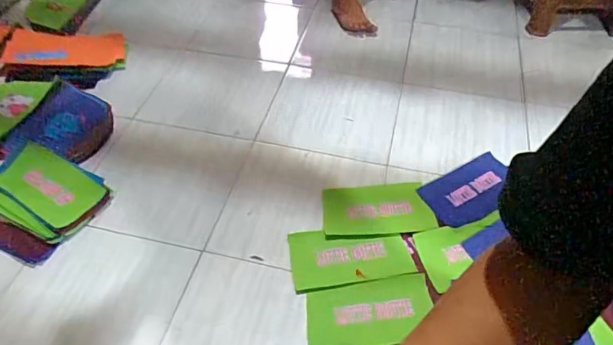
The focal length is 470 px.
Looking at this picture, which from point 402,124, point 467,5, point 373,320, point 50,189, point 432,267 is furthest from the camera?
point 467,5

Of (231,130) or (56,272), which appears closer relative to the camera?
(56,272)

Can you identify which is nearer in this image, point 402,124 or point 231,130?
point 402,124

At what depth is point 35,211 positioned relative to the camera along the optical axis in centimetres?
127.6

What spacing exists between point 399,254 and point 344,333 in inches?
10.12

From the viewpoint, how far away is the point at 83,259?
1178mm

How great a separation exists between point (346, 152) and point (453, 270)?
617 millimetres

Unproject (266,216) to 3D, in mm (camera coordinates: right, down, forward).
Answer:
(-116, 126, 1362)

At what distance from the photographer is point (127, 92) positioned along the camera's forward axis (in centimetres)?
188.5

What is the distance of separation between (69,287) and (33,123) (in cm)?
58.3

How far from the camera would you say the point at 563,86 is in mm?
1739

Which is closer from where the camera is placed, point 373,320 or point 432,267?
point 373,320

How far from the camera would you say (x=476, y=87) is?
1.72 metres

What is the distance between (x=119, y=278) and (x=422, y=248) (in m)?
0.76

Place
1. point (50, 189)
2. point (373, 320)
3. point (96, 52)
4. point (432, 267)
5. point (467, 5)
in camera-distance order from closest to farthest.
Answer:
point (373, 320)
point (432, 267)
point (50, 189)
point (96, 52)
point (467, 5)

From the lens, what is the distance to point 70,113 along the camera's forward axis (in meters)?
1.44

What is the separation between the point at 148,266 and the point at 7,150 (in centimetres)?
63.6

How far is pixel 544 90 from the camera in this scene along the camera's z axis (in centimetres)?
173.8

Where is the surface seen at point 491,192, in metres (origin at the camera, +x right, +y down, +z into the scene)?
(0.536, 0.057, 1.368)

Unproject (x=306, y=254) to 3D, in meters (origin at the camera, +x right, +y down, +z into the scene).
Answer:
(-0.001, 0.206, 1.182)

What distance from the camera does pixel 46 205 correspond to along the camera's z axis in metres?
1.28

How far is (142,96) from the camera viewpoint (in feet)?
6.23

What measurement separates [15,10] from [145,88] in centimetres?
77.8
